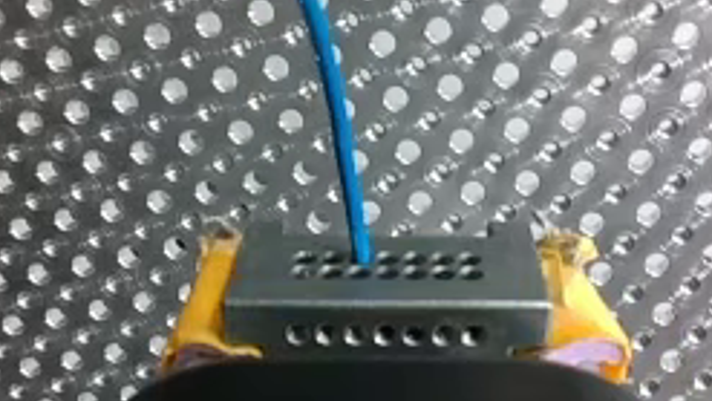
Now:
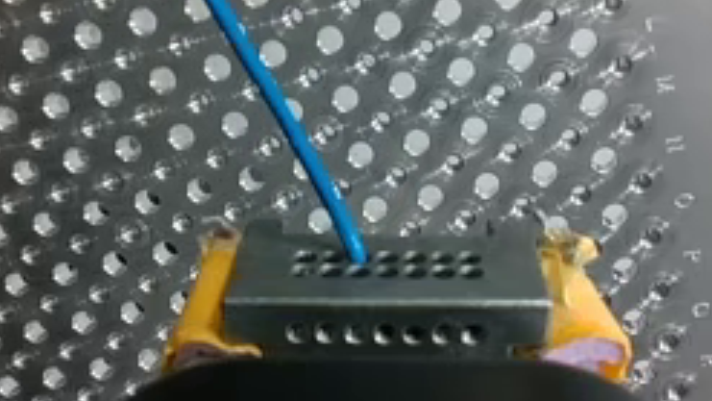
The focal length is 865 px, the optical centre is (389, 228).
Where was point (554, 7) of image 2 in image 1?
[666, 59]
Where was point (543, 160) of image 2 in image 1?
[646, 201]
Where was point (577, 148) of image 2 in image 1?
[681, 191]
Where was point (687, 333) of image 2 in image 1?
out of view
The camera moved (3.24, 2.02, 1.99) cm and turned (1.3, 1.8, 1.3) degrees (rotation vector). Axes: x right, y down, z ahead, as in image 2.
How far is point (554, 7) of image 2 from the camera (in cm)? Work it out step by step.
In image 1: (666, 59)
Lens distortion: small
With the camera's turn undone = (666, 59) rotated by (-1.3, -1.8, -1.3) degrees = (632, 75)
Parallax in x = 632 - 554 = 78 px
Pixels from centre = 632 - 389 = 243 px
Depth = (focal length · move right - pixels from centre · move ahead) / parallax = (865 · 3.24 - 243 · 1.99) / 78 = (2802.6 - 483.57) / 78 = 2319.03 / 78 = 29.7 cm
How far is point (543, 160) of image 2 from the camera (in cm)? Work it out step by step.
In image 1: (646, 201)
Lens distortion: small
With the camera's turn undone = (646, 201) rotated by (-1.3, -1.8, -1.3) degrees = (616, 215)
Parallax in x = 616 - 543 = 73 px
Pixels from centre = 616 - 389 = 227 px
Depth = (focal length · move right - pixels from centre · move ahead) / parallax = (865 · 3.24 - 227 · 1.99) / 73 = (2802.6 - 451.73) / 73 = 2350.87 / 73 = 32.2 cm
